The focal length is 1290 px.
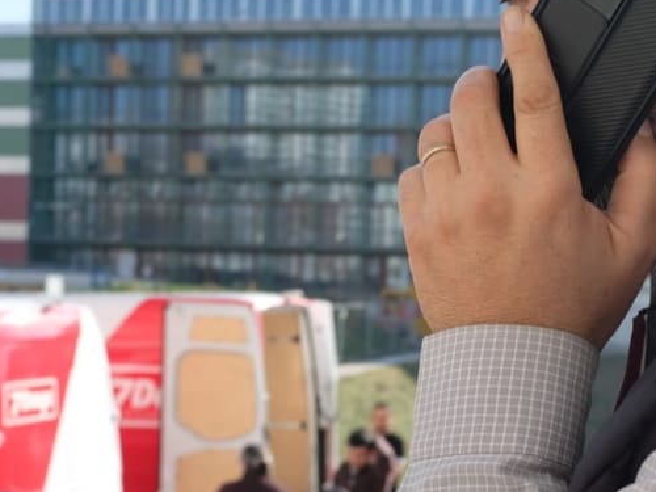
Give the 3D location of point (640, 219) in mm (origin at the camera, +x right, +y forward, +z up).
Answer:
(249, 1011, 21)

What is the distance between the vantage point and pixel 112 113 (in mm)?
57103

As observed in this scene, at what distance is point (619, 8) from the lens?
1.04m

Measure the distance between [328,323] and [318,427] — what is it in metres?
0.98

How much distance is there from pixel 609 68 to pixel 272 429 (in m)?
11.4

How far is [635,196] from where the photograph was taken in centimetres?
102

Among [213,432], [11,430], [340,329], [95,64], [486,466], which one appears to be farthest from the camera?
[95,64]

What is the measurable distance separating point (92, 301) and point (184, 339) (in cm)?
91

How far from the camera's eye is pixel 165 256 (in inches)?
2289

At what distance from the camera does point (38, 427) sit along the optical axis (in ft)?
25.3

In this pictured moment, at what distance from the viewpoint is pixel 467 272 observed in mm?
999

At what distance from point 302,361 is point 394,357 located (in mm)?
16687

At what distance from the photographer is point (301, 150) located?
2185 inches

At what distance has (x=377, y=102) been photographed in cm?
5400

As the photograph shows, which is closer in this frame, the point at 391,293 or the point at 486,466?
the point at 486,466

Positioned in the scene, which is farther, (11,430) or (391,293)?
(391,293)

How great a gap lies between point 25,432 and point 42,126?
5217 cm

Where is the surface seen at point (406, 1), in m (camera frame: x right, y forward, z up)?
(3.23, 53.30, 10.08)

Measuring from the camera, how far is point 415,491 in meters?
0.95

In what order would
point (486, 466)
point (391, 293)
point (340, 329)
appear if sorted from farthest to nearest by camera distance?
point (391, 293) > point (340, 329) > point (486, 466)

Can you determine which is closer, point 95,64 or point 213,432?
point 213,432

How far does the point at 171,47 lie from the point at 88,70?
13.2 ft

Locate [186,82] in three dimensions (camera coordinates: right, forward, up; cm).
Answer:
(-605, 5638, 707)
